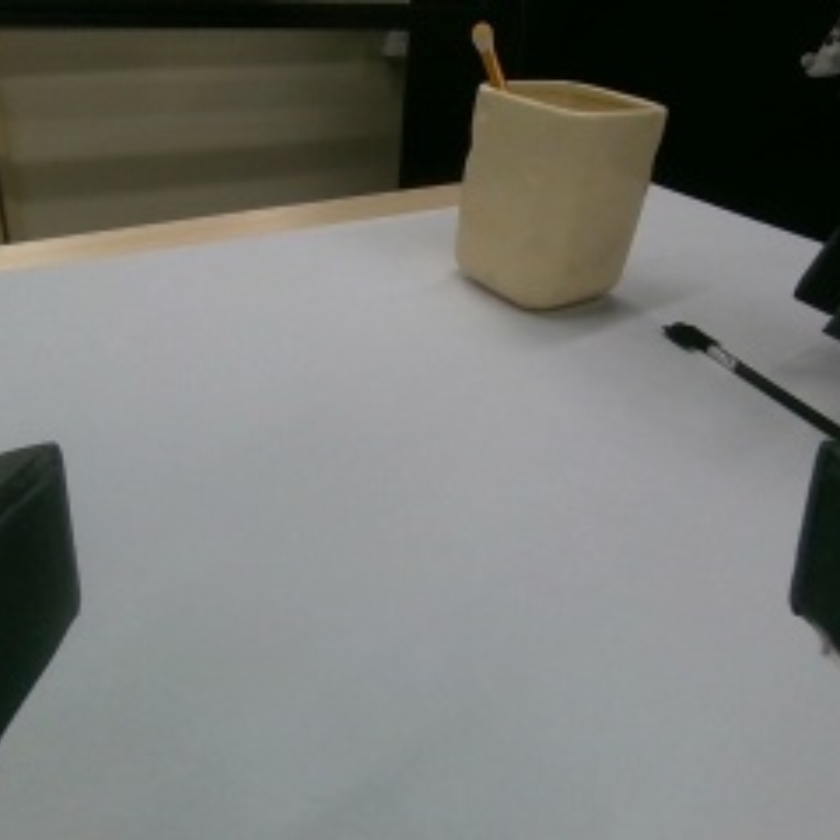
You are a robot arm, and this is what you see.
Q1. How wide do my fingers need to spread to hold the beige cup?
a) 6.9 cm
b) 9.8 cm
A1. b

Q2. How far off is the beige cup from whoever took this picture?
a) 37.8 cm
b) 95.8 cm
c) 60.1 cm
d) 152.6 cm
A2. a

